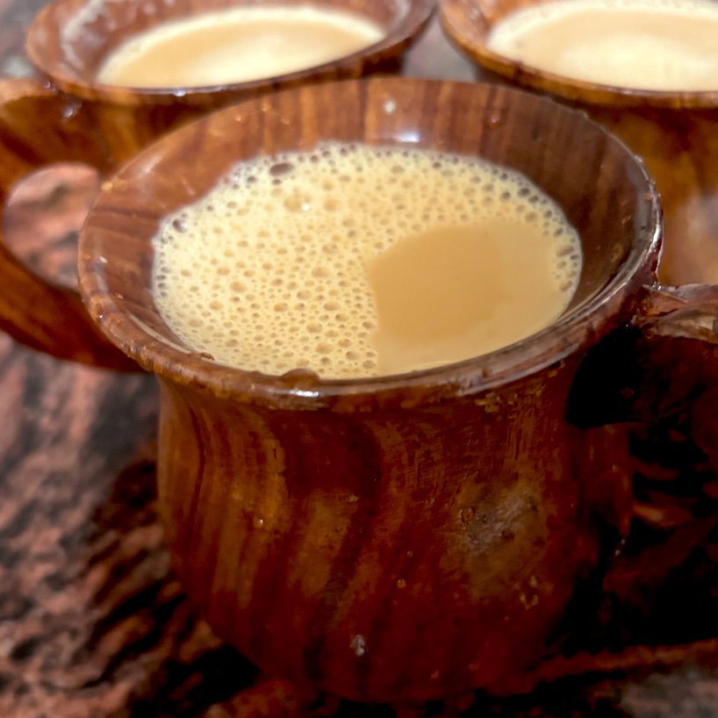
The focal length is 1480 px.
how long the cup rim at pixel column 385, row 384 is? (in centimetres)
about 7.5 cm

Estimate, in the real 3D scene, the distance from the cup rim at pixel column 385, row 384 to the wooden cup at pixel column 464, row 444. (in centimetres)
about 2.0 cm

